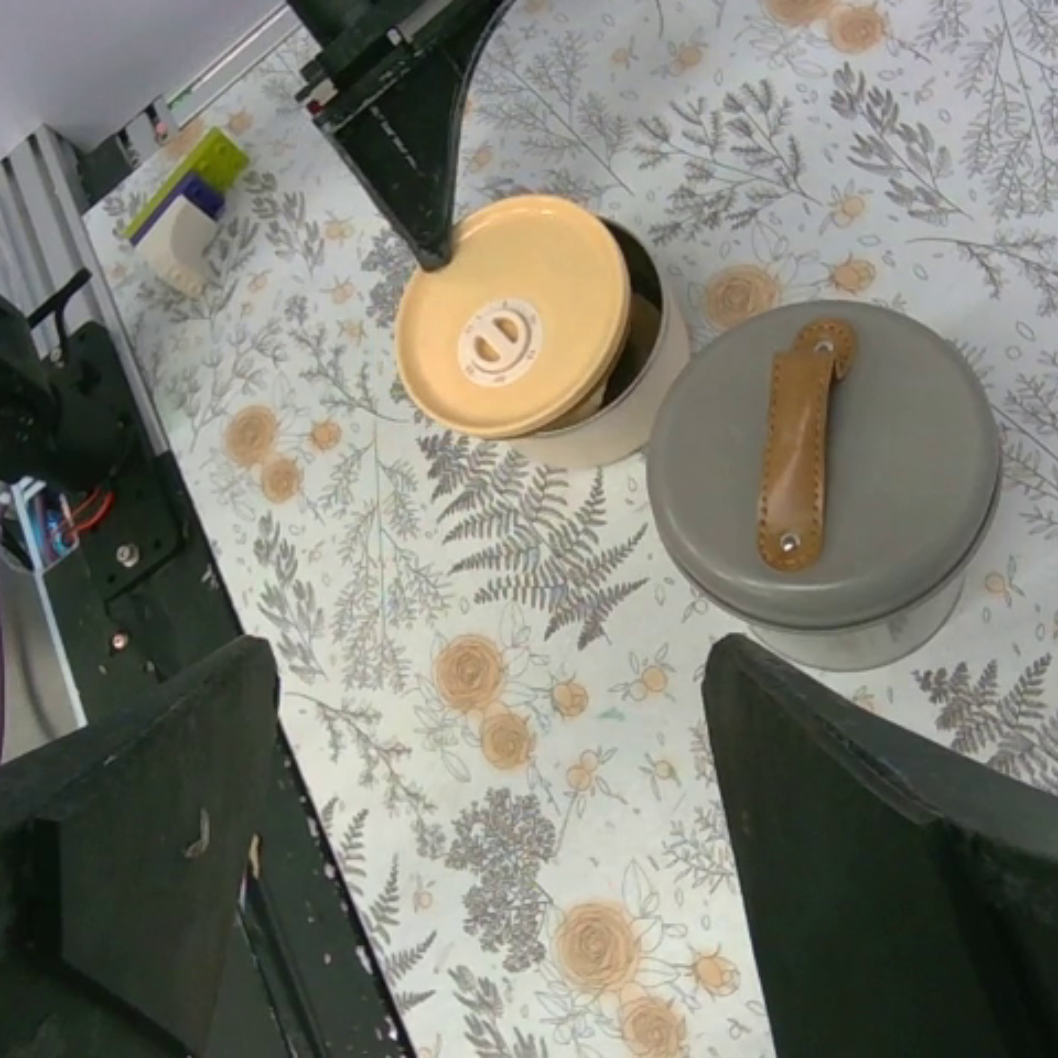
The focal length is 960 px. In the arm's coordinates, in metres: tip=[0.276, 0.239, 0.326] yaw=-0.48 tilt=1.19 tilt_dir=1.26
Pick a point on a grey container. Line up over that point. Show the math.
Grey container: at (873, 554)
Where the gripper would land: (770, 758)
Error right in the picture ≈ 0.056 m
Error up in the picture ≈ 0.049 m
Picture right, in the arm's axes = (cos(yaw), sin(yaw)) = (cos(-0.48), sin(-0.48)) = (0.887, -0.462)
Picture up, in the arm's axes = (-sin(yaw), cos(yaw)) = (0.462, 0.887)
Move = error right * picture right + error up * picture up = 0.056 * (0.887, -0.462) + 0.049 * (0.462, 0.887) = (0.072, 0.018) m
Target = tip + move = (0.276, 0.239) + (0.072, 0.018) = (0.348, 0.257) m
Distance to move = sqrt(0.072^2 + 0.018^2) = 0.074 m
Already lined up (within 0.02 m)? 0.074 >= 0.02, so no
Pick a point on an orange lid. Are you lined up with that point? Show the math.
Orange lid: at (512, 314)
Where the gripper would land: (770, 758)
Error right in the picture ≈ -0.083 m
Error up in the picture ≈ 0.191 m
Picture right, in the arm's axes = (cos(yaw), sin(yaw)) = (cos(-0.48), sin(-0.48)) = (0.887, -0.462)
Picture up, in the arm's axes = (-sin(yaw), cos(yaw)) = (0.462, 0.887)
Move = error right * picture right + error up * picture up = -0.083 * (0.887, -0.462) + 0.191 * (0.462, 0.887) = (0.015, 0.208) m
Target = tip + move = (0.276, 0.239) + (0.015, 0.208) = (0.291, 0.447) m
Distance to move = sqrt(0.015^2 + 0.208^2) = 0.209 m
Lined up (within 0.02 m)? 0.209 >= 0.02, so no
